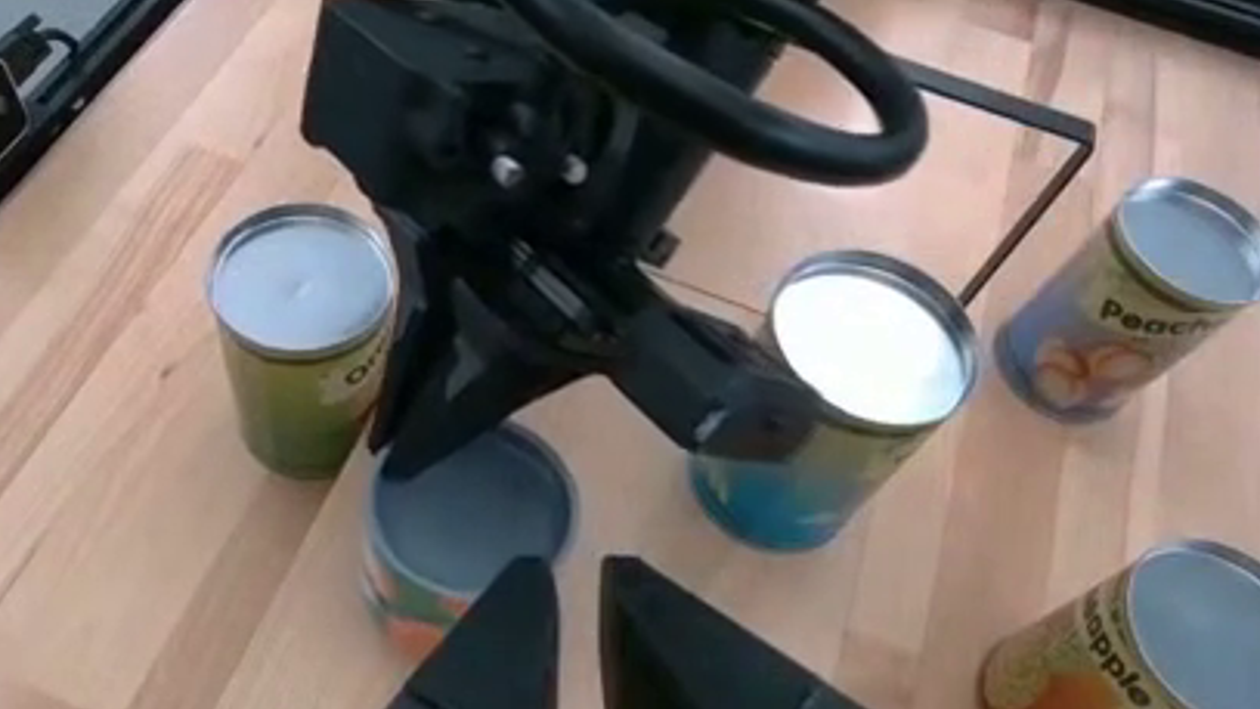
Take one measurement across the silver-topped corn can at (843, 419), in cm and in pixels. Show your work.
True span: about 6.0 cm
Edges: (759, 337), (894, 468)
Span in pixels = sqrt((894 - 759)^2 + (468 - 337)^2) = 188 px
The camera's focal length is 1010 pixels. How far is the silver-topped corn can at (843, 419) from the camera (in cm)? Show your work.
Depth = focal length * true span / span in pixels = 1010 * 6.0 / 188 = 32.2 cm
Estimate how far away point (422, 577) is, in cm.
30.8
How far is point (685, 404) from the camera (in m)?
0.225
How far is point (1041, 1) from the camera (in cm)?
64.8
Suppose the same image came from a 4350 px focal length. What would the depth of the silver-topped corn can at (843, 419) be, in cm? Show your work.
Depth = focal length * true span / span in pixels = 4350 * 6.0 / 188 = 138.8 cm
